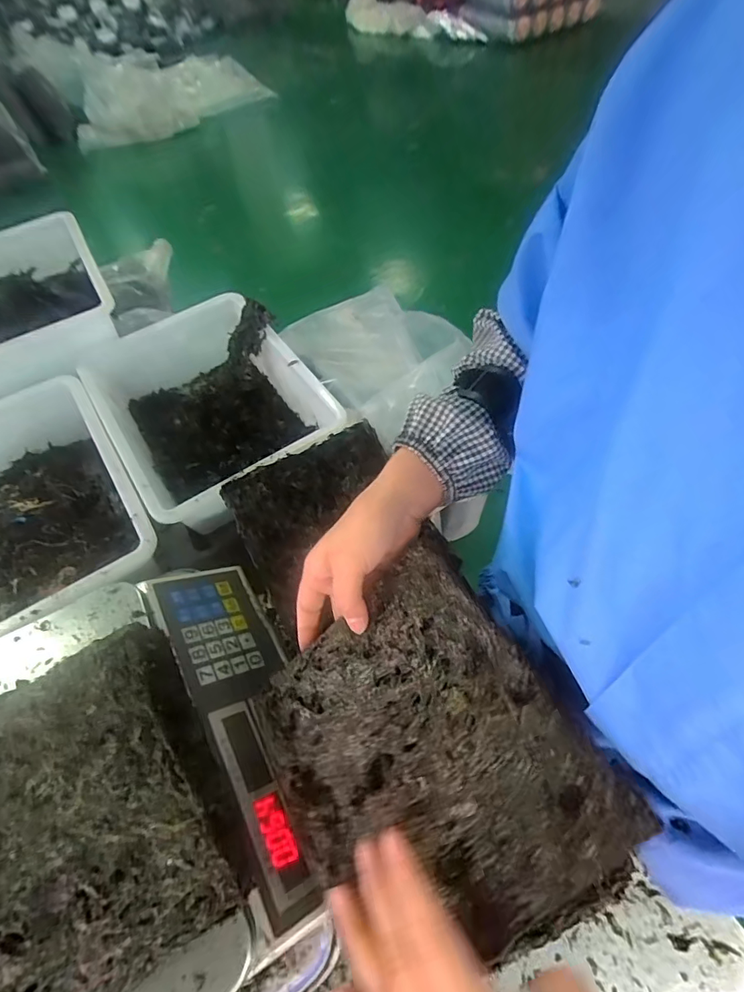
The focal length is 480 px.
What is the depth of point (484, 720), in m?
0.28
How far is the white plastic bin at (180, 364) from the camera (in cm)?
72.5
